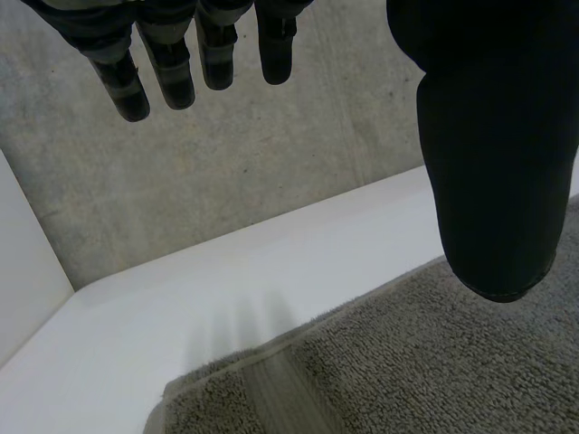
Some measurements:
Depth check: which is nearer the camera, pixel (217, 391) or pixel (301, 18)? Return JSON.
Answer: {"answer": "pixel (217, 391)"}
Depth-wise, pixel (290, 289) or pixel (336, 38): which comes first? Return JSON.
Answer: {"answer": "pixel (290, 289)"}
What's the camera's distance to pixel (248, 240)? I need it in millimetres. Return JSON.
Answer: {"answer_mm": 584}
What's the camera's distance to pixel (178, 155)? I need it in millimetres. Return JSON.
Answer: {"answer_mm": 622}
